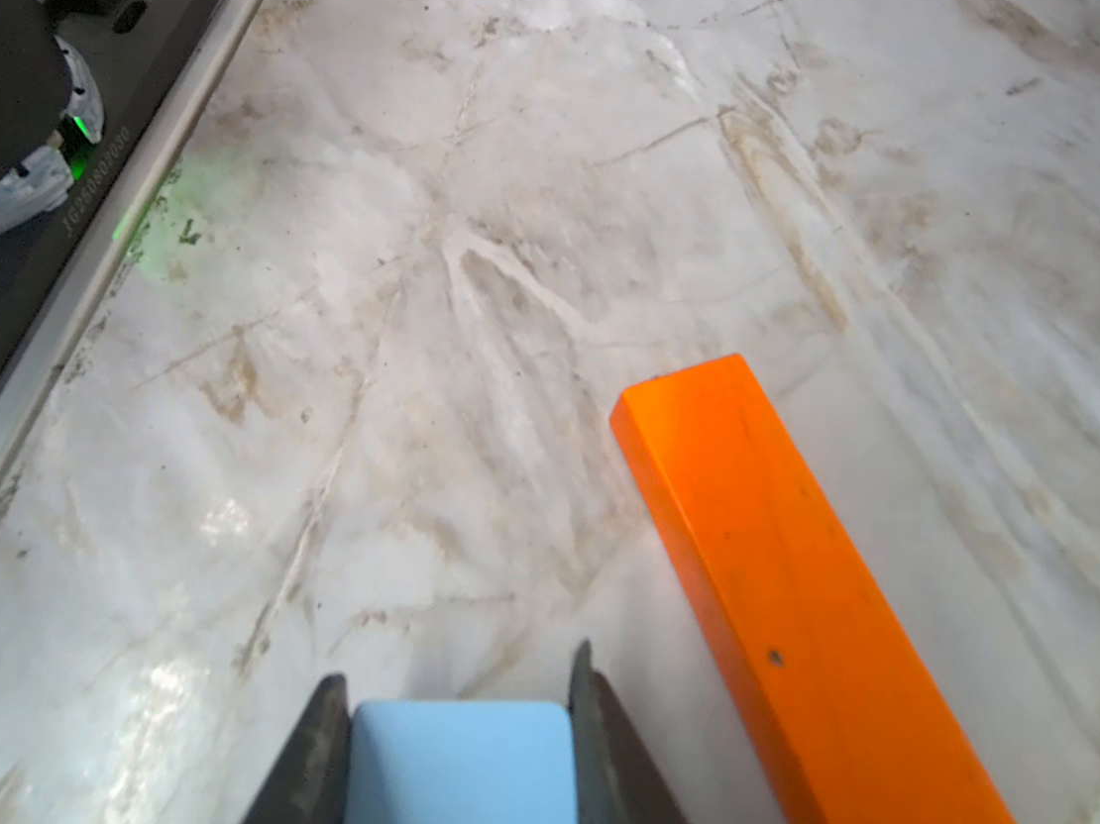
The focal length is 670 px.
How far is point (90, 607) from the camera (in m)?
0.123
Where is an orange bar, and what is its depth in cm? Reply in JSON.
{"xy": [903, 822], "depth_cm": 9.9}
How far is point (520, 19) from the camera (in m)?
0.224
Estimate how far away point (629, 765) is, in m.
0.075
